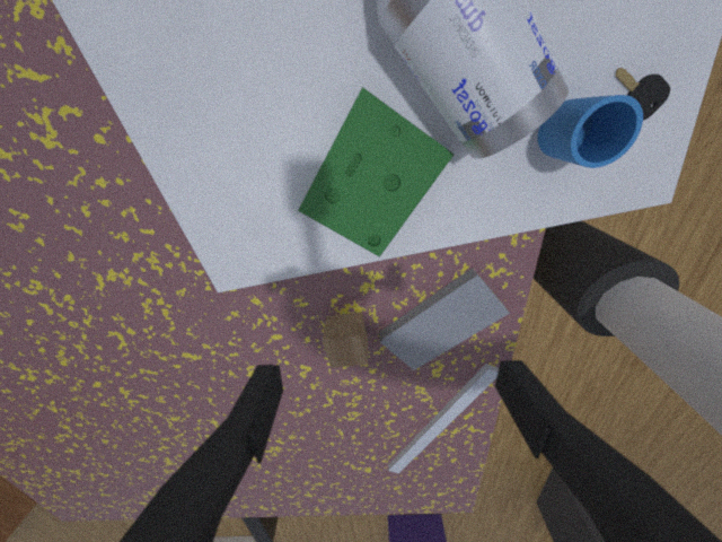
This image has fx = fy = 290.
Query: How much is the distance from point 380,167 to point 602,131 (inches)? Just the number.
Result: 6
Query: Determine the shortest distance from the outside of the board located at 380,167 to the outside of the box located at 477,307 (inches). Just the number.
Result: 3
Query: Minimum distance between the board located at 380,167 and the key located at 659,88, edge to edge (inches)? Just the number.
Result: 5
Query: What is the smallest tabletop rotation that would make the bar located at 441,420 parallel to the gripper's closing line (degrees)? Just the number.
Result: 64
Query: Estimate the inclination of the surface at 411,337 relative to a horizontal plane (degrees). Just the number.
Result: 0
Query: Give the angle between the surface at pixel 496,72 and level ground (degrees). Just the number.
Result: 9
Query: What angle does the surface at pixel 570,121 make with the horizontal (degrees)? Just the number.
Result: 90
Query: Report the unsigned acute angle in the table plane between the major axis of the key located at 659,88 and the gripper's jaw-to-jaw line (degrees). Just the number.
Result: 33
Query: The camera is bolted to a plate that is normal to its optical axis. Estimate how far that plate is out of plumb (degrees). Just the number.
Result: 61
